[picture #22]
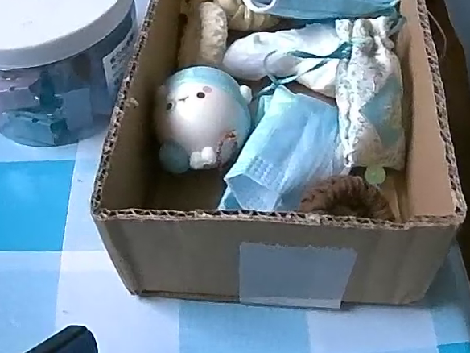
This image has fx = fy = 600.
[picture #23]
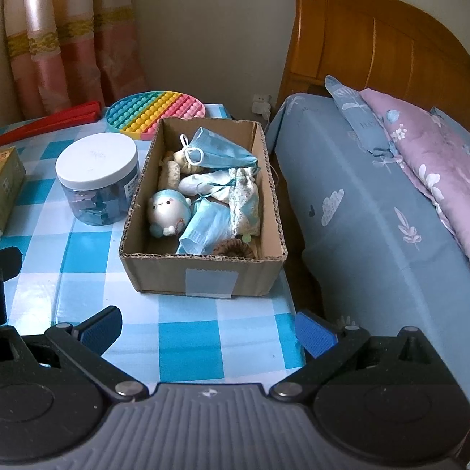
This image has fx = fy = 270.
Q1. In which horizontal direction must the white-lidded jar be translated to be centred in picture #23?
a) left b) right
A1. b) right

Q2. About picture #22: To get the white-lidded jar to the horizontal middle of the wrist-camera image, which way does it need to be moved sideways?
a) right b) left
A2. a) right

